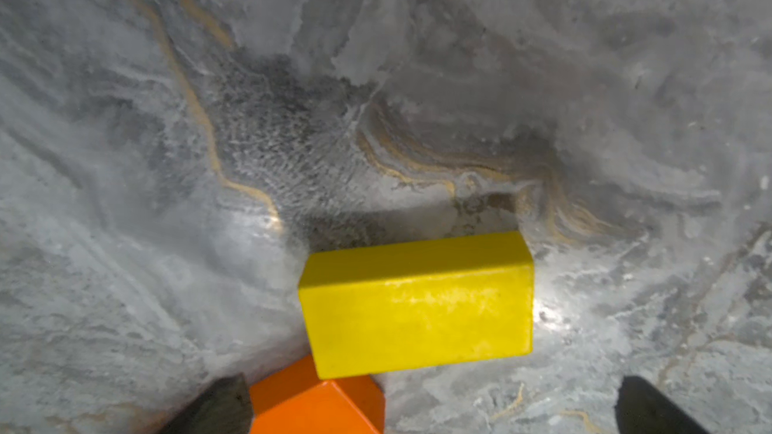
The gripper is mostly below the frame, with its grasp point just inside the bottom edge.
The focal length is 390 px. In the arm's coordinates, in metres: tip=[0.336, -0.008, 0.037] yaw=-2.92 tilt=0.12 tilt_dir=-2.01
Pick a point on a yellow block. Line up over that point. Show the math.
Yellow block: pixel (431, 302)
Where the gripper would land: (429, 360)
Error right in the image ~ 0.000 m
Error up in the image ~ 0.018 m
Image right, in the arm's axes = (cos(yaw), sin(yaw)) = (cos(-2.92), sin(-2.92)) = (-0.976, -0.220)
Image up, in the arm's axes = (-sin(yaw), cos(yaw)) = (0.220, -0.976)
Move = error right * image right + error up * image up = 0.000 * (-0.976, -0.220) + 0.018 * (0.220, -0.976) = (0.004, -0.018) m
Target = tip + move = (0.336, -0.008) + (0.004, -0.018) = (0.340, -0.026) m
Distance to move = sqrt(0.004**2 + (-0.018)**2) = 0.018 m
Lined up to begin with (within 0.02 m)? 0.018 < 0.02, so yes
